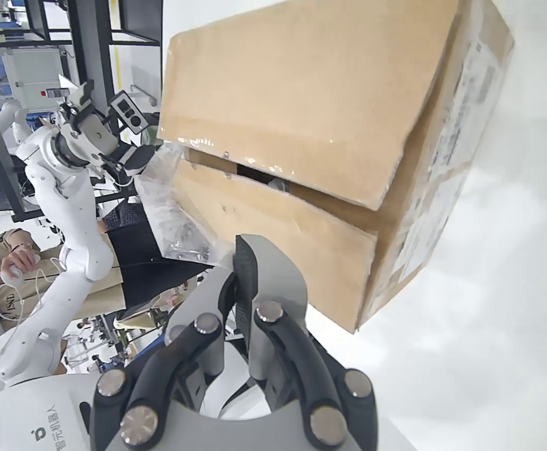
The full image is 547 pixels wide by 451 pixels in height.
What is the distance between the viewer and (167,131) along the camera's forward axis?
0.319 m

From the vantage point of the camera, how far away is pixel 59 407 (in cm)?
36.5

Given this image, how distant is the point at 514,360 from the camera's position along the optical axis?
0.915ft

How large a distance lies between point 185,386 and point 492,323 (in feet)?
1.178

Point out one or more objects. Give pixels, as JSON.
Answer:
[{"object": "crinkled tape", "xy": [175, 216]}]

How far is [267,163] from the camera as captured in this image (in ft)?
0.679

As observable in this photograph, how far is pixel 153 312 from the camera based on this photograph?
1354 millimetres

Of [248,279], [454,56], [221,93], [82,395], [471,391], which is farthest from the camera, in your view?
[82,395]

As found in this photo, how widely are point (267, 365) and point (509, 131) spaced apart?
29.6cm

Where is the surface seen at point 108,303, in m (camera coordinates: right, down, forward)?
(-0.578, 0.279, 0.807)

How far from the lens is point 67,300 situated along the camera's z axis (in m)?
0.530

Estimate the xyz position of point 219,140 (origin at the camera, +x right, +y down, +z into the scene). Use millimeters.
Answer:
(-54, -81, 249)

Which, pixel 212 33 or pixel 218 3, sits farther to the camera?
pixel 218 3

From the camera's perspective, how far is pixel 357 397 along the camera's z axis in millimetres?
63

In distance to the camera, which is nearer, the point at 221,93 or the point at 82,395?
the point at 221,93

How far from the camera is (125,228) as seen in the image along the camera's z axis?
3.108 ft

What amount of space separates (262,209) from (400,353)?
12.98 inches

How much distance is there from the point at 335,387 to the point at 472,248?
0.297 metres
